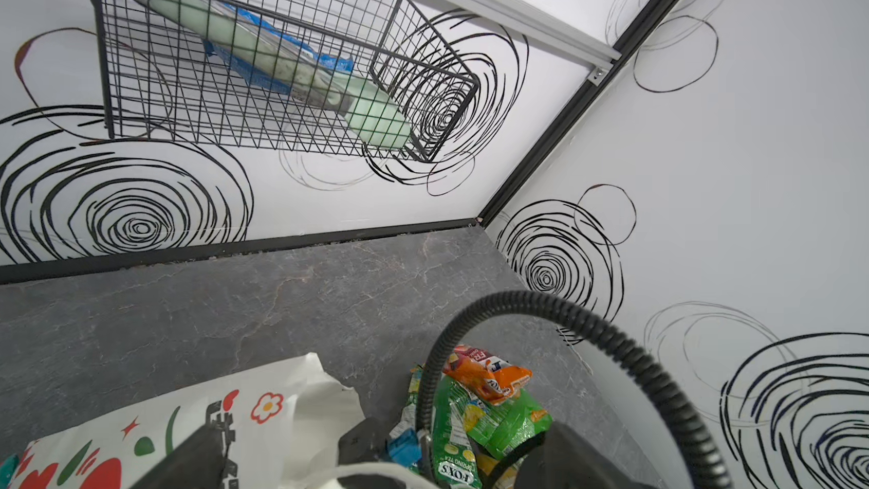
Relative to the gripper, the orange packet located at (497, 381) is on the right.
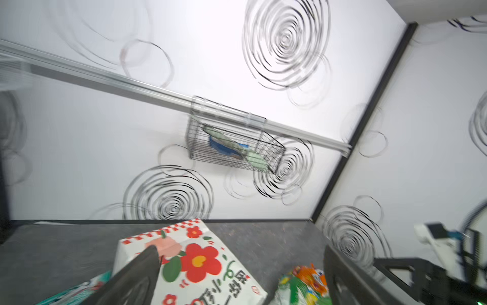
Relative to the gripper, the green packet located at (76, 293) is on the left.
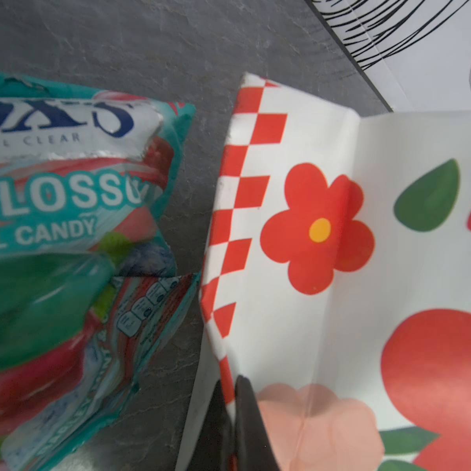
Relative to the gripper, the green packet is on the left.
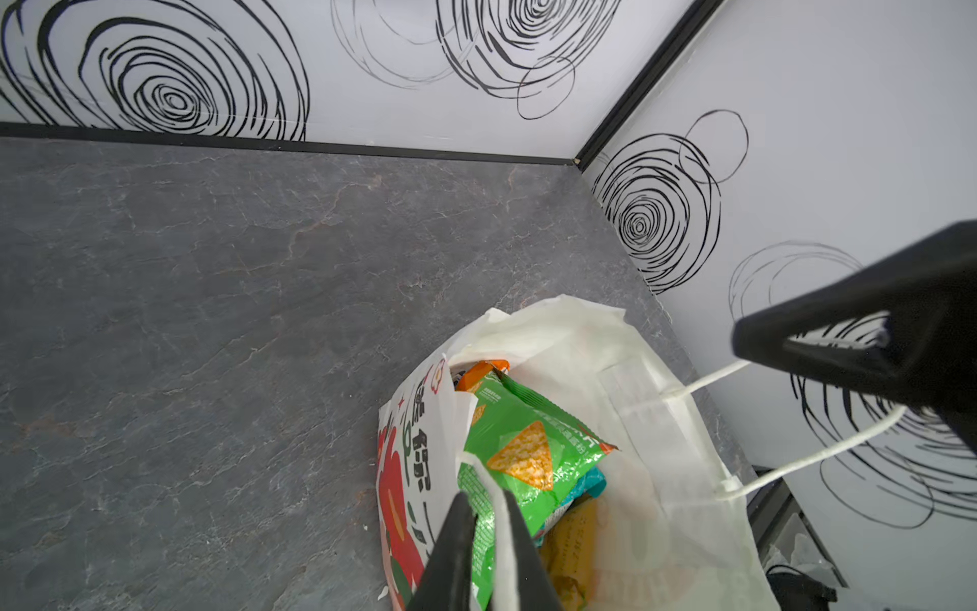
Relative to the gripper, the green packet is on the right.
